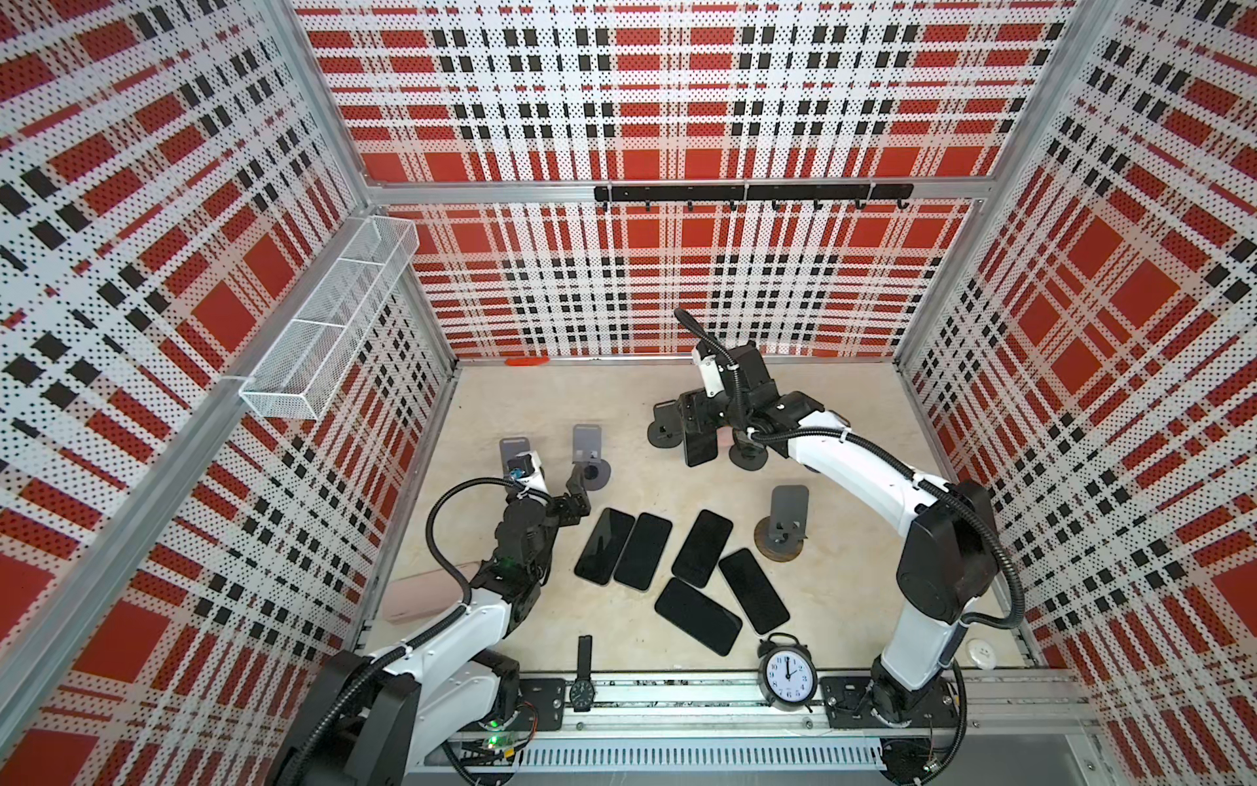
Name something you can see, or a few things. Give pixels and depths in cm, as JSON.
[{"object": "white round puck", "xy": [979, 650], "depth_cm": 79.3}, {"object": "black alarm clock", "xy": [786, 673], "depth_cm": 75.6}, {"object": "wooden base phone stand", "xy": [781, 536], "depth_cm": 87.1}, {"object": "white wire basket", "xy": [297, 375], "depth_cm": 69.5}, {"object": "black wristwatch", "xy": [582, 690], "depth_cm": 76.0}, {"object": "black hook rail", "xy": [646, 194], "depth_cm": 90.4}]
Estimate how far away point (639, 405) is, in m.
1.132
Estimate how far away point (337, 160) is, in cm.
84.5
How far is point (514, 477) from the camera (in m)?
0.711
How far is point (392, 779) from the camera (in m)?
0.427
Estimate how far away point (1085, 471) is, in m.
0.750
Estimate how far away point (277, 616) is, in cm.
71.0
